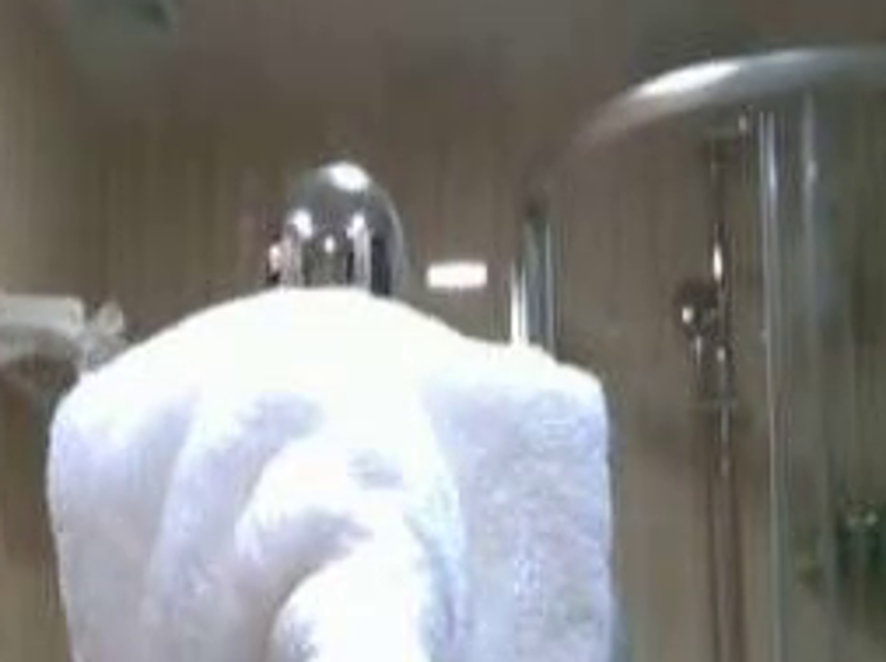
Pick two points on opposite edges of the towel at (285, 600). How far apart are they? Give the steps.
Actual size: about 12.1 cm
Endpoints: (64, 600), (611, 600)
Size in pixels = 611 - 64 = 547 px
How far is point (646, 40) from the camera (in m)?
2.684
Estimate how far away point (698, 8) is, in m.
2.563
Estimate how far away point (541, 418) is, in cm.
25.6
